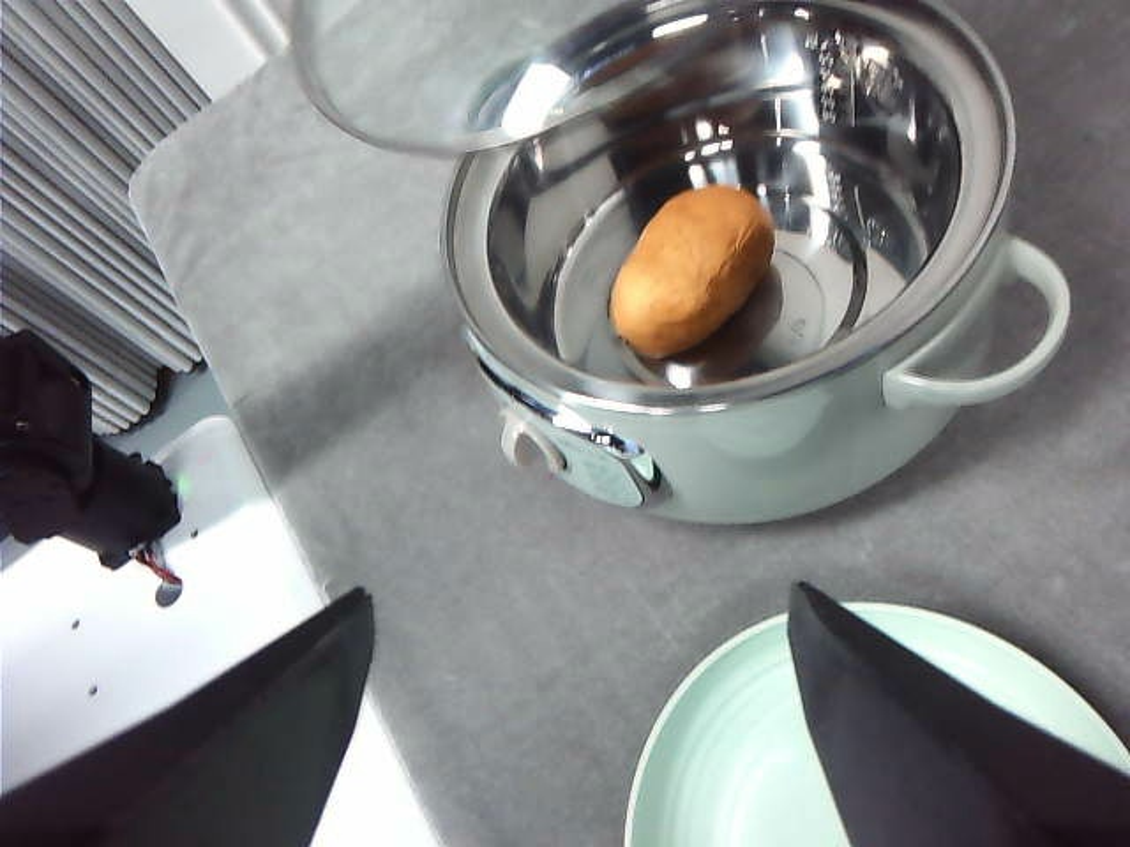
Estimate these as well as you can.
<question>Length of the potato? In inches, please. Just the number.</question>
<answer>3.5</answer>
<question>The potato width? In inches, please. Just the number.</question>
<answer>2.3</answer>
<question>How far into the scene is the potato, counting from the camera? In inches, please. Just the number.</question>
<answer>14.3</answer>
